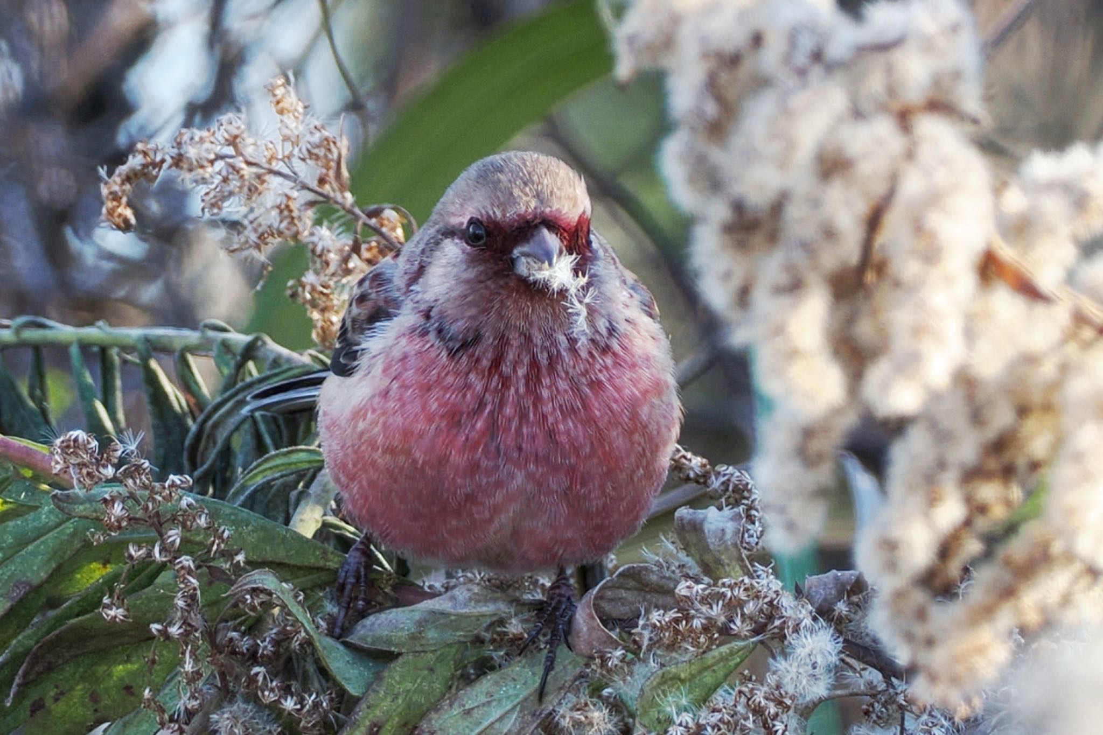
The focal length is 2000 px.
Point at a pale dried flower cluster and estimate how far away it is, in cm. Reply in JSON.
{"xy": [271, 198], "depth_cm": 33.2}
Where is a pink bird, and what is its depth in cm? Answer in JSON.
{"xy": [497, 390], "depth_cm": 33.8}
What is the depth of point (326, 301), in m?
0.355
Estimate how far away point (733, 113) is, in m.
0.213
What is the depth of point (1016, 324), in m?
0.209
